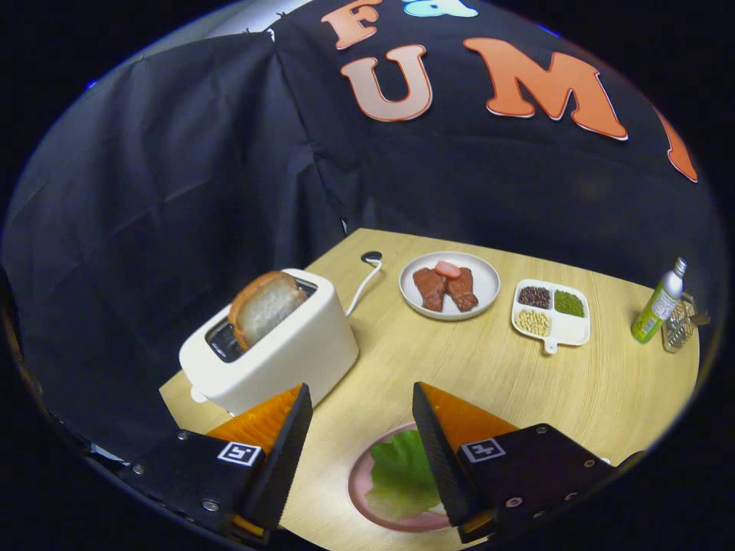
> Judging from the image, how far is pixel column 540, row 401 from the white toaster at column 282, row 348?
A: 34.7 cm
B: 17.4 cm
A: 34.7 cm
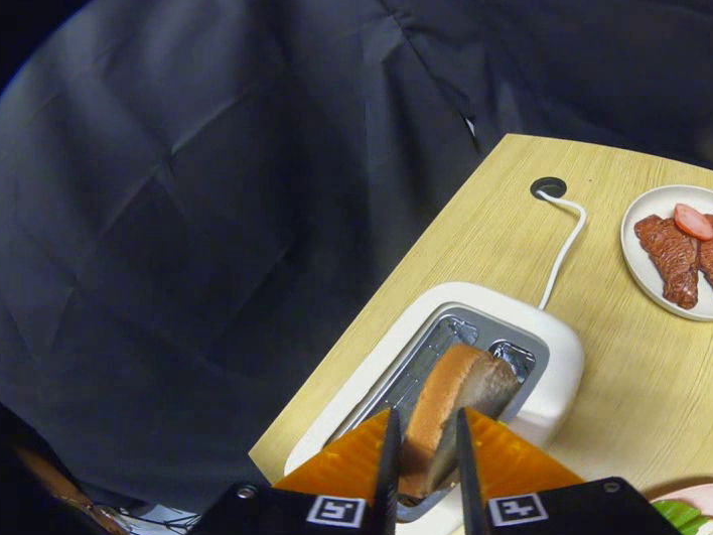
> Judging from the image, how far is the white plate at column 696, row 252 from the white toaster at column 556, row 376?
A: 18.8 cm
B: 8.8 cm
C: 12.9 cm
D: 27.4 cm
D: 27.4 cm
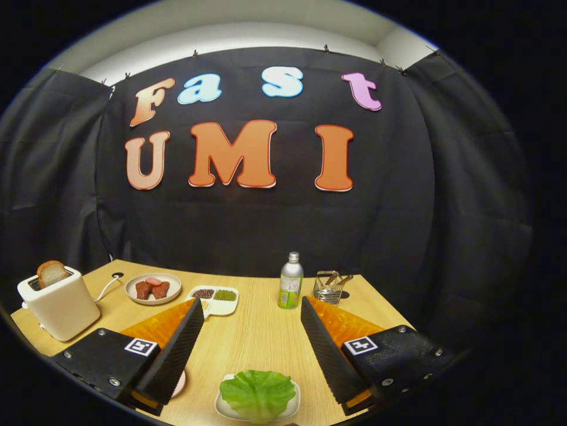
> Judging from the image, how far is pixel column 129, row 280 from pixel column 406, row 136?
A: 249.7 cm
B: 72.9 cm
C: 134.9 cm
C: 134.9 cm
